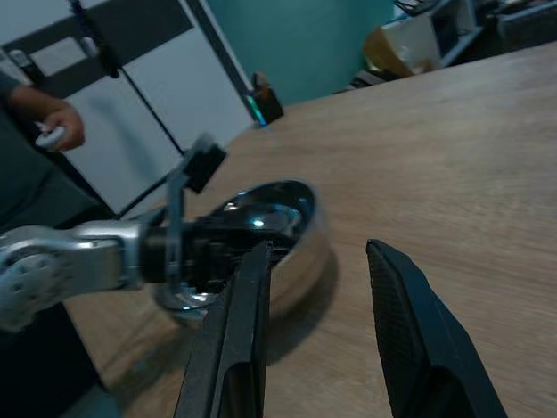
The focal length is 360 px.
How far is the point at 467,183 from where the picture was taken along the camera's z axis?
336 mm

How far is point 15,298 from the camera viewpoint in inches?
9.87

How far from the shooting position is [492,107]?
42.5 centimetres

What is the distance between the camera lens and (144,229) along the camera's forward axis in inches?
11.60

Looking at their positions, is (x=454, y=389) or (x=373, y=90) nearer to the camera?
(x=454, y=389)

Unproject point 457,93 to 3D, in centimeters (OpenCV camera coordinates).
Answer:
(25.5, -16.5, 50.4)

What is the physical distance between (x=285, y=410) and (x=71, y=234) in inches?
8.03

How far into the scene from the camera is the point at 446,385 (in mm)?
65

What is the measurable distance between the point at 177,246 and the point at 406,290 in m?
0.23

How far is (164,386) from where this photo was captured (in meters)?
0.31

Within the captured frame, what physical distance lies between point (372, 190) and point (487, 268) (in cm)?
16.9

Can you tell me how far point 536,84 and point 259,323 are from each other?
0.50m

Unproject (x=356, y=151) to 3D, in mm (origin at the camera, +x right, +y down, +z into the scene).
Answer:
(110, -80, 502)

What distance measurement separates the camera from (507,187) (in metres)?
0.31

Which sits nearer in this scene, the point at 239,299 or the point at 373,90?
the point at 239,299

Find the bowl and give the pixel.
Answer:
(293, 229)

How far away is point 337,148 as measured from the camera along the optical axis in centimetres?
54.3
